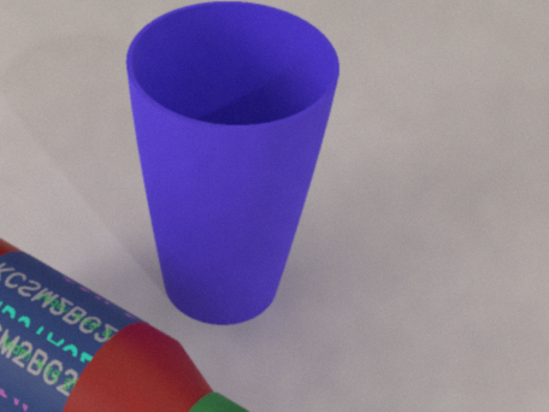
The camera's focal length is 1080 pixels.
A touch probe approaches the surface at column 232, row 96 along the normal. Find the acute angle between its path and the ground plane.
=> about 6 deg
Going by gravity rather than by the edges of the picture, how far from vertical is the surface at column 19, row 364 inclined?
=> about 45 deg
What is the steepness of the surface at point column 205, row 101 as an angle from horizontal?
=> about 84 deg
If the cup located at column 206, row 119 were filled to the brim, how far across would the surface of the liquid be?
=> about 5.5 centimetres
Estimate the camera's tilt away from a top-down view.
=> about 46 deg
